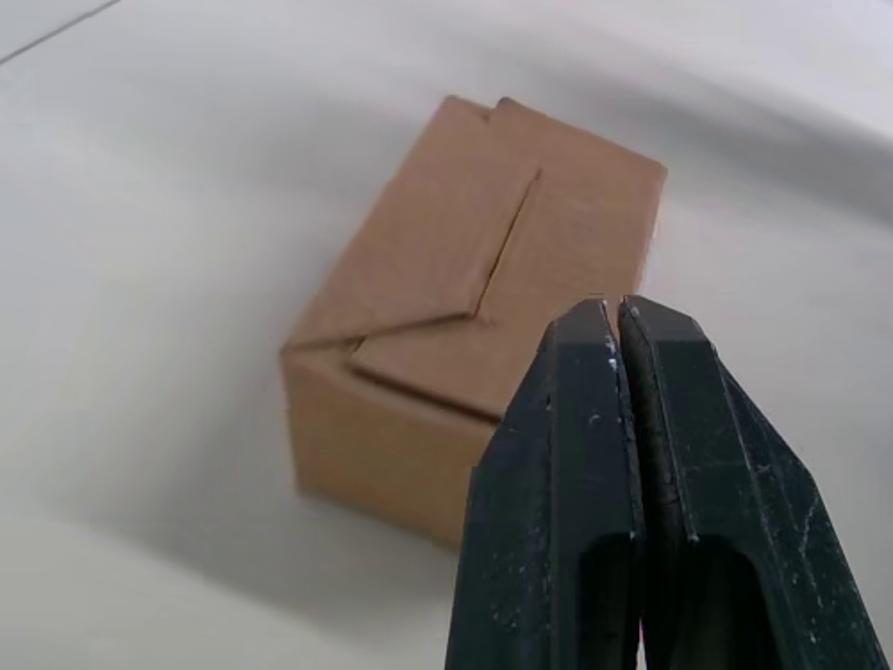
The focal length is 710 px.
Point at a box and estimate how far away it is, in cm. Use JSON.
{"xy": [513, 217], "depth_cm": 17.7}
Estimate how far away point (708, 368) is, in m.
0.072
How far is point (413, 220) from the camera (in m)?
0.166
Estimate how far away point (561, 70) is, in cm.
37.0
